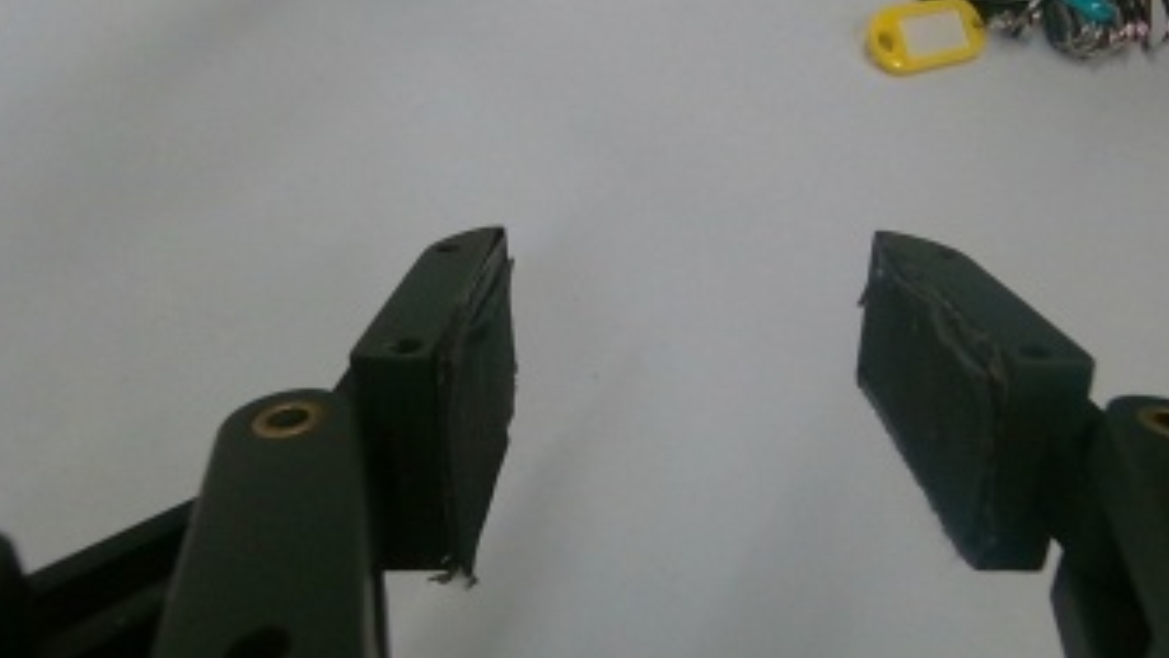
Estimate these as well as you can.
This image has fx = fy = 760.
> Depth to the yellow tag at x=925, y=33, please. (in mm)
245 mm
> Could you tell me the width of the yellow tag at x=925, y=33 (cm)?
2.2 cm
